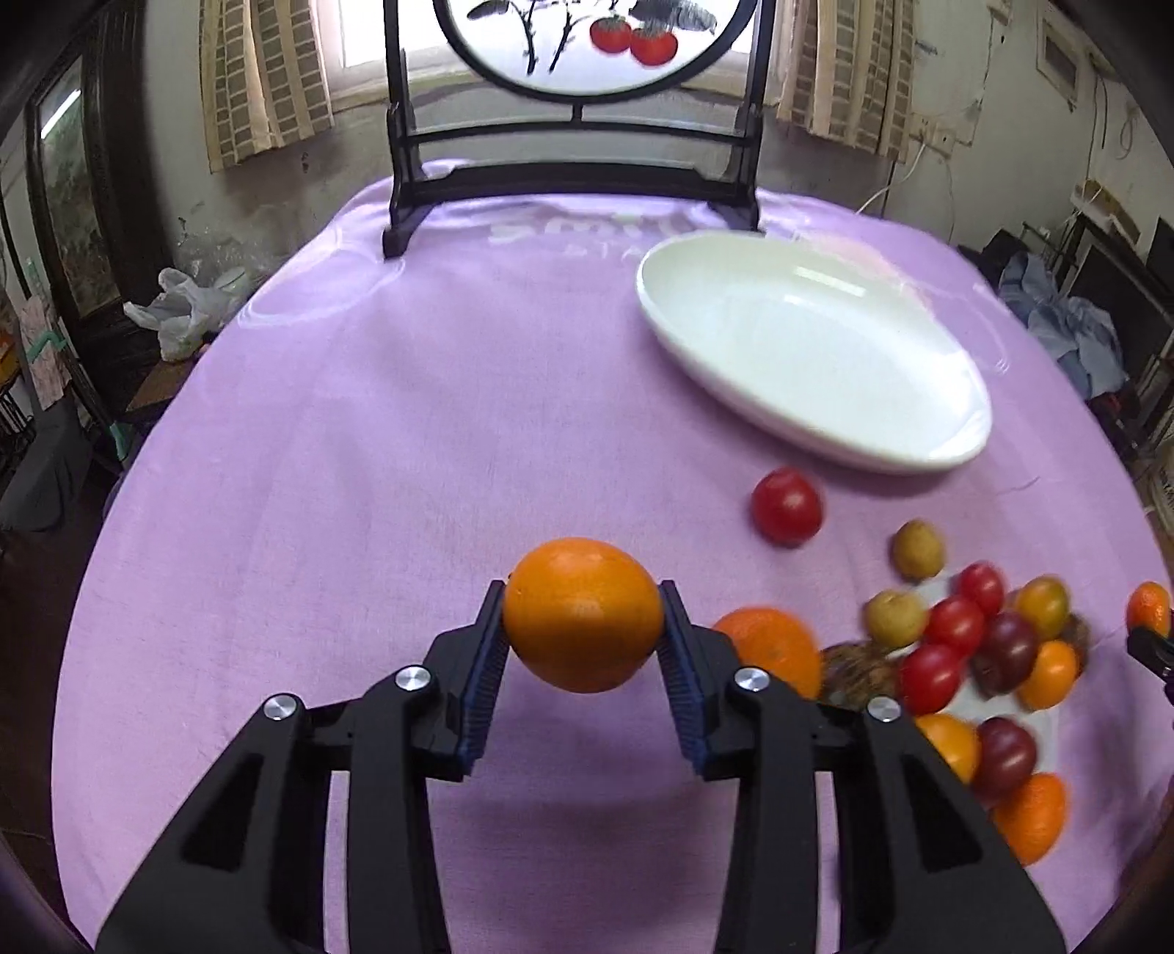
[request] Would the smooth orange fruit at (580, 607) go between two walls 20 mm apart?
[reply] nope
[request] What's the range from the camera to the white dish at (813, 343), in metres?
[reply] Maybe 0.266 m.
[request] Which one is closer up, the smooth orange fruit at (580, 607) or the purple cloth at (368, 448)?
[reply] The smooth orange fruit, I think.
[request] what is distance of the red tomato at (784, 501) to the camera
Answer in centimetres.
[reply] The camera is 16.6 cm from the red tomato at (784, 501).
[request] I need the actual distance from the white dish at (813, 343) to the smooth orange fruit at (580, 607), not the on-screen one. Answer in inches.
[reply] Around 10.4 in.
